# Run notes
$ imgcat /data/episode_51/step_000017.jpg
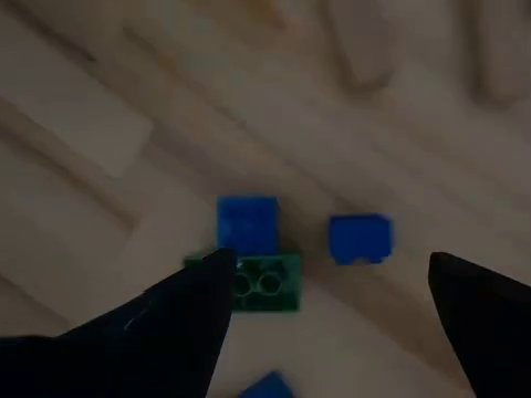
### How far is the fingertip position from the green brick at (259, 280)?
roughly 0.100 meters

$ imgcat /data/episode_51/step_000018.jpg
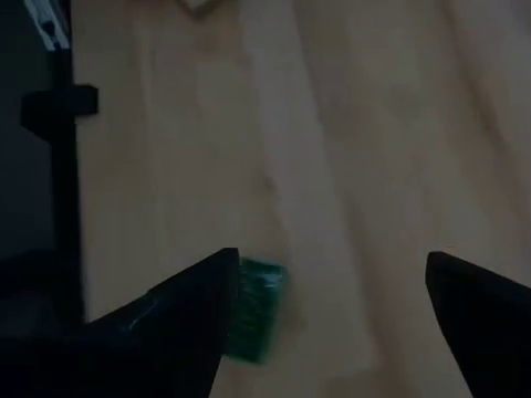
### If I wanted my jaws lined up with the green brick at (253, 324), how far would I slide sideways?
From here, 0.042 meters left.

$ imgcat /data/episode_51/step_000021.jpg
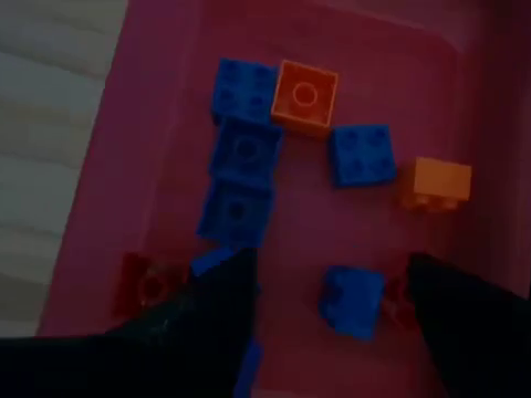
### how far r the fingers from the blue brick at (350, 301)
The blue brick at (350, 301) is 0.074 meters away.

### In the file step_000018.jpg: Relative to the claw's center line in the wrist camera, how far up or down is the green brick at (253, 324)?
Offset is 0.100 meters down.

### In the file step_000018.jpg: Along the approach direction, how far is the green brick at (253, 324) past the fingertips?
I'd say 0.092 meters.

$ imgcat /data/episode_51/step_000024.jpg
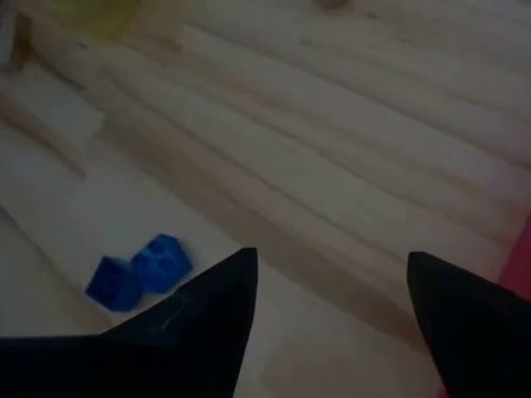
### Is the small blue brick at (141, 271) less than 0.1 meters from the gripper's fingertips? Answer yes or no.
No.

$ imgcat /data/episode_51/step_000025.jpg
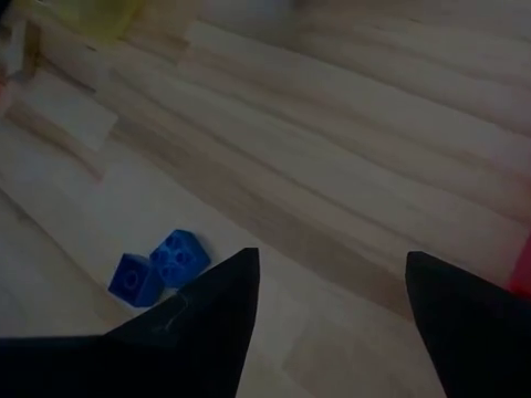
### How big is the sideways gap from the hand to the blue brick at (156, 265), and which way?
0.121 meters left, more or less.

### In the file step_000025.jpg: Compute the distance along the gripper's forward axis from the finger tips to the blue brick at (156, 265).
0.140 meters along the approach axis.

